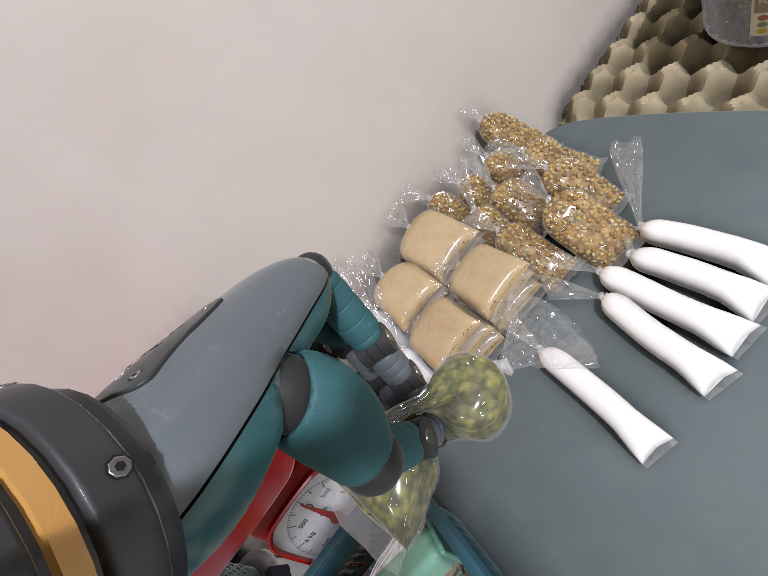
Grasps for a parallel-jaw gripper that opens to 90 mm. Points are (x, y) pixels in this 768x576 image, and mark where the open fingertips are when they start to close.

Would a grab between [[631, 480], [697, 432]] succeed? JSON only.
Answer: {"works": false, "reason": "slips"}

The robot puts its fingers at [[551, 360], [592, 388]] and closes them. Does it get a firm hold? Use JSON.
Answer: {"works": false, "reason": "too_narrow"}

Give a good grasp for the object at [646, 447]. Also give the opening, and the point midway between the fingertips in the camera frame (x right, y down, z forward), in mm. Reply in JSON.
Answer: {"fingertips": [[578, 413], [618, 379]], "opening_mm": 49, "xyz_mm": [205, 104, 345]}

